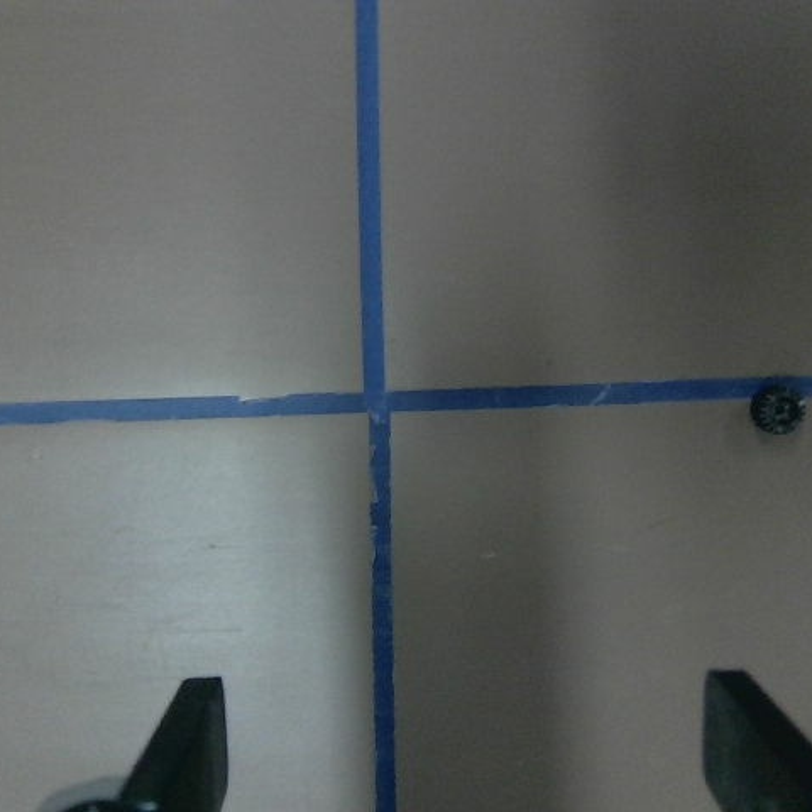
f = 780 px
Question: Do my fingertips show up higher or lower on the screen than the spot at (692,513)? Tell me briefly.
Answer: The fingertips are lower in the 2D image.

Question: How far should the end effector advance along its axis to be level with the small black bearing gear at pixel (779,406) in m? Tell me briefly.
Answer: Approximately 0.205 m.

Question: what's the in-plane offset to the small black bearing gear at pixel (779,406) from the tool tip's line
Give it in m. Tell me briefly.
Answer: Move 0.160 m to the right and 0.036 m up.

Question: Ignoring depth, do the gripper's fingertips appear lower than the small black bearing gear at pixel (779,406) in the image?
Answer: Yes.

